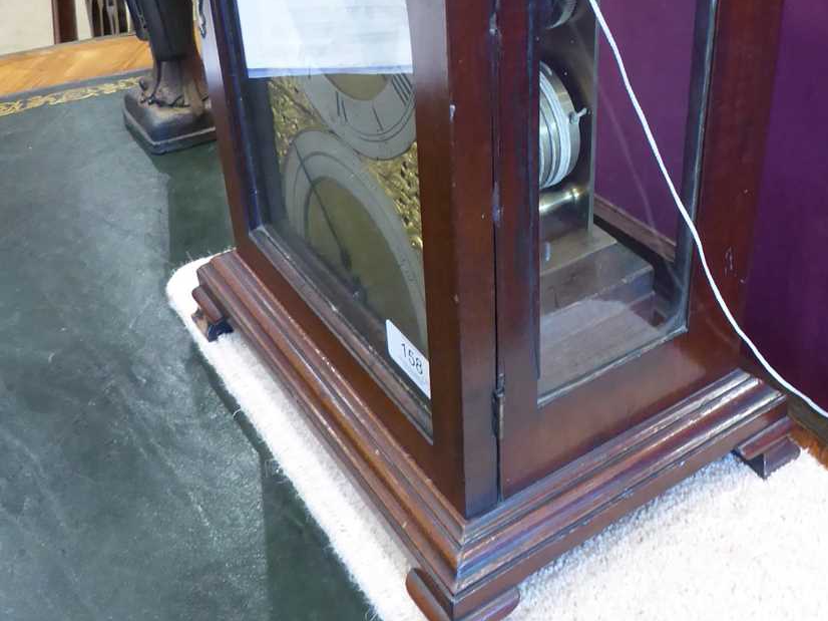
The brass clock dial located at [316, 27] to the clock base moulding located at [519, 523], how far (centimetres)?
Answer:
That's roughly 20.9 cm.
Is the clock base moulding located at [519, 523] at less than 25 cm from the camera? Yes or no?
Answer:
No.
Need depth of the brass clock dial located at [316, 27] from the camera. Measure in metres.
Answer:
Estimated at 0.546 m.
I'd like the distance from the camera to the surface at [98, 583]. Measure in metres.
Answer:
Looks like 0.539 m.
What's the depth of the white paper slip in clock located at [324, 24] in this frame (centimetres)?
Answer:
Roughly 54.0 cm from the viewpoint.
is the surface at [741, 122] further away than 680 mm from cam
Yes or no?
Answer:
No.
